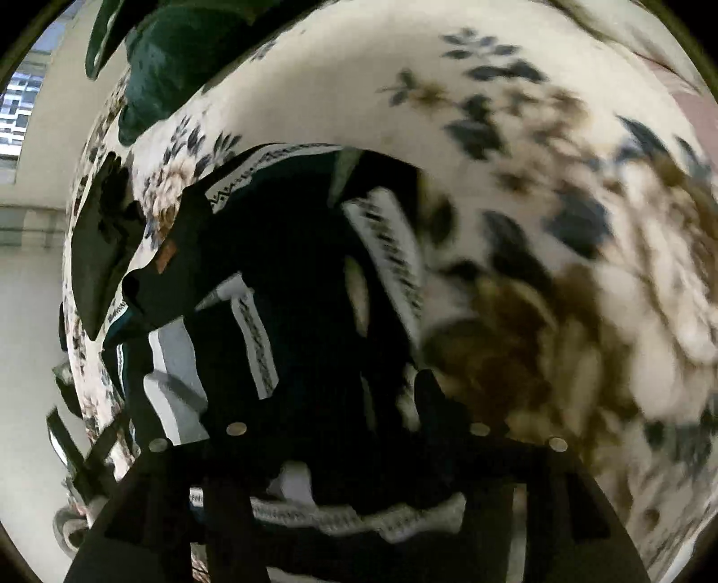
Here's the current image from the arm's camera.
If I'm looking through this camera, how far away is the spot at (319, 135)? Close to 0.179 m.
